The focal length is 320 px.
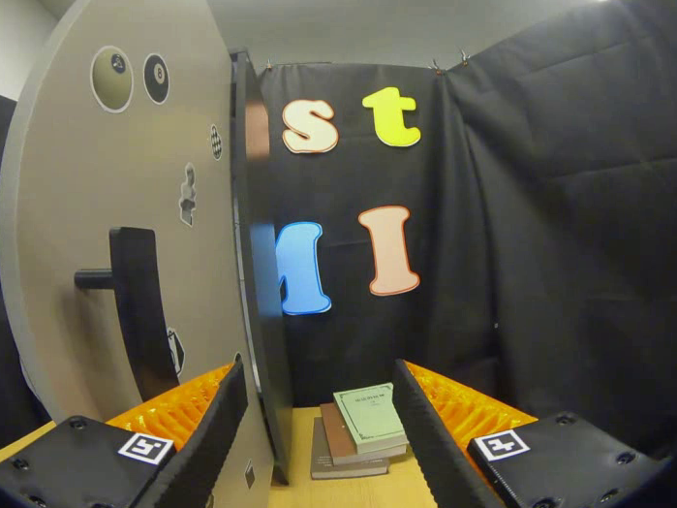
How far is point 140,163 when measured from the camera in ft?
0.578

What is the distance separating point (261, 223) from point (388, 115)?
737 mm

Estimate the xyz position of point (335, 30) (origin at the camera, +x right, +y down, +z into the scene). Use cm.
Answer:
(0.9, -100.8, 93.3)

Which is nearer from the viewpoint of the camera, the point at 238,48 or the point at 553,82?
the point at 238,48

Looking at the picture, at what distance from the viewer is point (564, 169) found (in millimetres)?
591

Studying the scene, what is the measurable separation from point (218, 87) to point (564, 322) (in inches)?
34.81

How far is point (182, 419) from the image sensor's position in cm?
8.9

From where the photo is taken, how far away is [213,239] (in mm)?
311

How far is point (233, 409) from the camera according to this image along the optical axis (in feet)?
0.408

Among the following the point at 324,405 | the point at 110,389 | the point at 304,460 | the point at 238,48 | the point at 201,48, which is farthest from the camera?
the point at 324,405

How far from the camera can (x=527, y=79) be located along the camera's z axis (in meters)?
0.626

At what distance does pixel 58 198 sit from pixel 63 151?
27mm

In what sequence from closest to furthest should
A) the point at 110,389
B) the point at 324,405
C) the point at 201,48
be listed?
1. the point at 110,389
2. the point at 201,48
3. the point at 324,405

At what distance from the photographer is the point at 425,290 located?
0.945 meters

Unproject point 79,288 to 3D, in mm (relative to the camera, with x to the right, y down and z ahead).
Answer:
(-125, 21, 111)

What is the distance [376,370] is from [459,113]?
1021 mm

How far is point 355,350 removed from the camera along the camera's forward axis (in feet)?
2.993

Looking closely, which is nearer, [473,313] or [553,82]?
[553,82]

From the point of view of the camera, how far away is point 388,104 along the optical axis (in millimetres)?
949

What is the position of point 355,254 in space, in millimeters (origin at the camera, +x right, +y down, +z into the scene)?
(52, 2, 914)

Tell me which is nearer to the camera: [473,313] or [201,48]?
[201,48]

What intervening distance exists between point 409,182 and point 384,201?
0.112m

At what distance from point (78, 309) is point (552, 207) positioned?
867 mm
